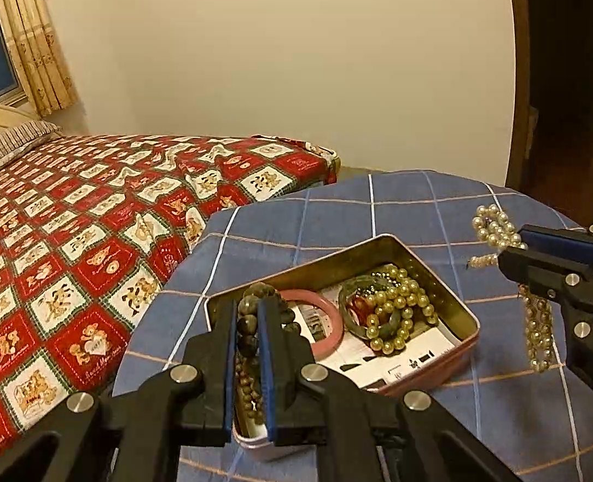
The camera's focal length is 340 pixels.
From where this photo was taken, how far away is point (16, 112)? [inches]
About 54.5in.
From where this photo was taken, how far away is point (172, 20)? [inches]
About 59.7in.
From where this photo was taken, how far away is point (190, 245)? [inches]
About 17.7in.
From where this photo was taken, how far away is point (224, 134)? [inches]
About 74.5in.
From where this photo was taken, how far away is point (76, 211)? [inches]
About 23.9in.
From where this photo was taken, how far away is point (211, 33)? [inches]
About 58.3in.
